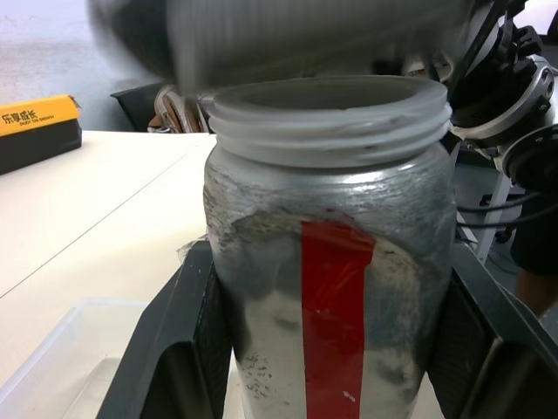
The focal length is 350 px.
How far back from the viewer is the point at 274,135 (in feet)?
0.18

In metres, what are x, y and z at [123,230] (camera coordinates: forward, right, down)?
(0.394, -0.176, 0.023)

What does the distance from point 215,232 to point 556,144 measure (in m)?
0.27

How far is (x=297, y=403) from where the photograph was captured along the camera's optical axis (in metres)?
0.07

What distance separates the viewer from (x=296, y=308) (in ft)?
0.20

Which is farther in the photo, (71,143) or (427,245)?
(71,143)

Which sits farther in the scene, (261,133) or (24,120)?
(24,120)

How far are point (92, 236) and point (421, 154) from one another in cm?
39.8

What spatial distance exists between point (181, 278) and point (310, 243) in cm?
2.9

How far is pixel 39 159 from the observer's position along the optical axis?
1.980 ft

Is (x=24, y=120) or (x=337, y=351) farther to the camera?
(x=24, y=120)

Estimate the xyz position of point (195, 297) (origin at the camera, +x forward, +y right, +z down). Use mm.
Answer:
(65, -15, 16)

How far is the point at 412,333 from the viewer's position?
0.07 m

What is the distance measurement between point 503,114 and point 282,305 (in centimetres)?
24.7

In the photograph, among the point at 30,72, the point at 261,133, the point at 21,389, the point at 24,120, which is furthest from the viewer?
the point at 30,72

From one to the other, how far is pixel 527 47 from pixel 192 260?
0.24 meters

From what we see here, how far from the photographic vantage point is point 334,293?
0.197 feet

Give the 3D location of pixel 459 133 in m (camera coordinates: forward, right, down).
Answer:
(0.258, 0.137, -0.058)

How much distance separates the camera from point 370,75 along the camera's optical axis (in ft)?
0.23

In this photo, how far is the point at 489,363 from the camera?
5.8 centimetres

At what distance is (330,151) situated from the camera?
53 mm

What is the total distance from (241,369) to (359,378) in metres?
0.03

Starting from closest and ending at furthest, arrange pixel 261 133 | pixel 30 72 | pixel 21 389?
pixel 261 133 → pixel 21 389 → pixel 30 72
